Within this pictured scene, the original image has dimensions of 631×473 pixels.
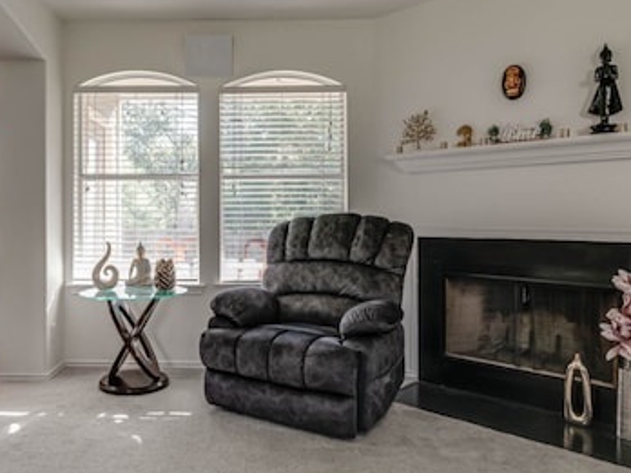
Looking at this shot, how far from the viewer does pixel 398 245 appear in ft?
11.3

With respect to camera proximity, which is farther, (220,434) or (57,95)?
(57,95)

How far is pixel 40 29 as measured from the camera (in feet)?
11.4

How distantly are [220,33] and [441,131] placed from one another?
177 centimetres

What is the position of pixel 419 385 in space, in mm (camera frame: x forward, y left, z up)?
(3861, -677, -991)

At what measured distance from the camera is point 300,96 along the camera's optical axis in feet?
13.6

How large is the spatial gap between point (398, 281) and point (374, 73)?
1652 mm

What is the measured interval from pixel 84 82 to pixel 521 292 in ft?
11.1

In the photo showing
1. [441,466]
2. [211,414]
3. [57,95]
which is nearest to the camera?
[441,466]

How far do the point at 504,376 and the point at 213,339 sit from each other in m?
1.82

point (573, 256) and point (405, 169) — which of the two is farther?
point (405, 169)

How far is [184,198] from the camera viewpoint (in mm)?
4124

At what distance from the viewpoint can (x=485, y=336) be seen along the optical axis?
12.3ft

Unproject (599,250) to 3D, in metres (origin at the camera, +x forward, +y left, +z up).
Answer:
(3.29, -1.55, -0.07)

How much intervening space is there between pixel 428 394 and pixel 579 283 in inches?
43.9

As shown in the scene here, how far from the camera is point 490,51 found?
369 cm

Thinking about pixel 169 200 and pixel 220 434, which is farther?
pixel 169 200

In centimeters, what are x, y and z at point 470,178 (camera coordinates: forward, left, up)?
(377, -100, 39)

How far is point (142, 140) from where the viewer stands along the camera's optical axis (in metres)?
4.08

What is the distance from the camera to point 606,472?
107 inches

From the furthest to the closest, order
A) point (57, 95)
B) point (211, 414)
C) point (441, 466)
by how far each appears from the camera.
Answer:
point (57, 95) > point (211, 414) > point (441, 466)

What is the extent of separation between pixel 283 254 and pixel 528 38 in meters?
2.04

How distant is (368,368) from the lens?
293 cm
